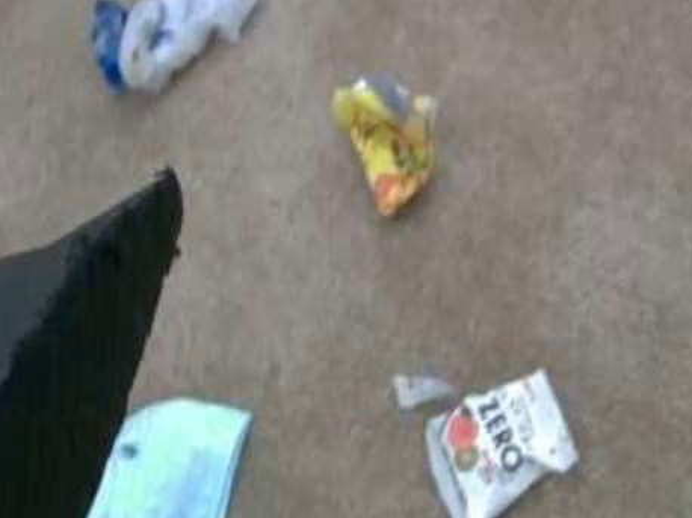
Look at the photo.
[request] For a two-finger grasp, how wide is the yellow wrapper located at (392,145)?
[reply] Measured across, the yellow wrapper located at (392,145) comes to 6.0cm.
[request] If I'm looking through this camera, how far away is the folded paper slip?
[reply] The folded paper slip appears at a camera distance of 44.8cm.
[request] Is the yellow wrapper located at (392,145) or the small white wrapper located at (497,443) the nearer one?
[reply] From the camera's viewpoint, the closer of the yellow wrapper located at (392,145) and the small white wrapper located at (497,443) is the small white wrapper.
